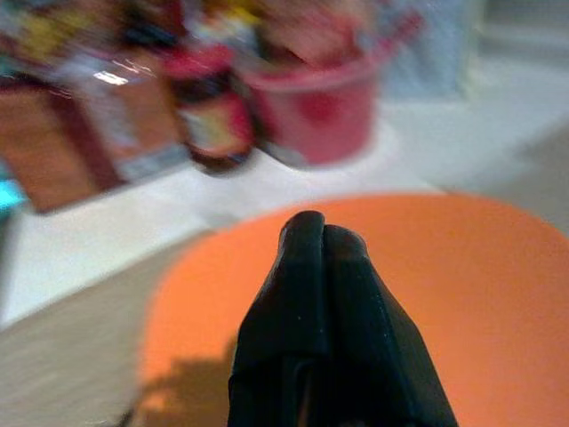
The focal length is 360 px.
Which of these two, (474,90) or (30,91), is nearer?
(30,91)

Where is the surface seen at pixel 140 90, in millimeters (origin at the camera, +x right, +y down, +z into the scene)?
(-138, -113, 325)

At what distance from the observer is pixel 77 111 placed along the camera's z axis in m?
0.32

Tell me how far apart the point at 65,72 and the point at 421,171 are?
0.32 m

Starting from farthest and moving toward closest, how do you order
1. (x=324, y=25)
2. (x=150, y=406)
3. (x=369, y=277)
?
(x=324, y=25) → (x=150, y=406) → (x=369, y=277)

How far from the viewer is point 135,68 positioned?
12.63 inches

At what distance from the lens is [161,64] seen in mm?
323

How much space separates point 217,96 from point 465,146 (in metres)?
0.23

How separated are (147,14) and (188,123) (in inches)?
3.80

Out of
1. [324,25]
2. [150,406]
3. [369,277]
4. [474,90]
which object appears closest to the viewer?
[369,277]

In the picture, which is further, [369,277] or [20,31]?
[20,31]

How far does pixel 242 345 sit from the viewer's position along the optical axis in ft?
0.21

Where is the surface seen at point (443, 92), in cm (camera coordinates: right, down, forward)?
(16.7, -13.4, 39.3)

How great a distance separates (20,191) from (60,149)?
62 mm

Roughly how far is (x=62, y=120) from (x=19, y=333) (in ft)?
0.58

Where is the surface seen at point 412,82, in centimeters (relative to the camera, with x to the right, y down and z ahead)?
(13.4, -14.6, 39.5)

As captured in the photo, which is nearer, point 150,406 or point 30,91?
point 150,406

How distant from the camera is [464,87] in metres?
0.39

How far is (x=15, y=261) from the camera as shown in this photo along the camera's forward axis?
319 mm

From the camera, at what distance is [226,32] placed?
349 millimetres

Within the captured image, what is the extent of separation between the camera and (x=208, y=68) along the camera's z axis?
30.1 centimetres

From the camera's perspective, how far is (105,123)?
1.075 ft

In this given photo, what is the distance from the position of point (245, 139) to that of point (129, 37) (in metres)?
0.13
